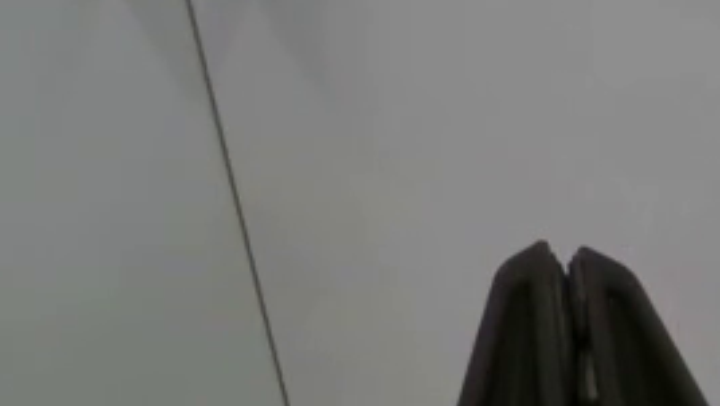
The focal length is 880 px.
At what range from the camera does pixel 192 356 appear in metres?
0.675

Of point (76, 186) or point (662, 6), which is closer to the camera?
point (662, 6)

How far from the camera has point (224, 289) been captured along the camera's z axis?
63.1 centimetres

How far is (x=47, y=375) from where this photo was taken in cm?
71.9

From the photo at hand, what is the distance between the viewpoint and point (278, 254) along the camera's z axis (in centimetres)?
60.3

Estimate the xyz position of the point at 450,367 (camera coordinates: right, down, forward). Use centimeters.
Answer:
(6.5, 11.9, 62.5)

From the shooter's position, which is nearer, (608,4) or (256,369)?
(608,4)

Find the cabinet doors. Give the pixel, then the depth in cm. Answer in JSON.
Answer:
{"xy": [452, 111], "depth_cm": 51.6}

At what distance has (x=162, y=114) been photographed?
22.20 inches

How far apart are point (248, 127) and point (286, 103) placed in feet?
0.102

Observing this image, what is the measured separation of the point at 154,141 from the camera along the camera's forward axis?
57.5 cm

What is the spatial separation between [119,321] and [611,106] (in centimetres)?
38.8

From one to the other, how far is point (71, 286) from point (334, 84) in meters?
0.264

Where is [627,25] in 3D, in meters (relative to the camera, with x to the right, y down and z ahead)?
(0.143, -0.094, 0.465)

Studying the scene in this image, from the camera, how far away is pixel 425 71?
507 millimetres

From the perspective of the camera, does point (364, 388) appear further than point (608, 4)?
Yes

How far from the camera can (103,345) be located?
687mm

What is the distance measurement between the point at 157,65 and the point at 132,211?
0.110 meters
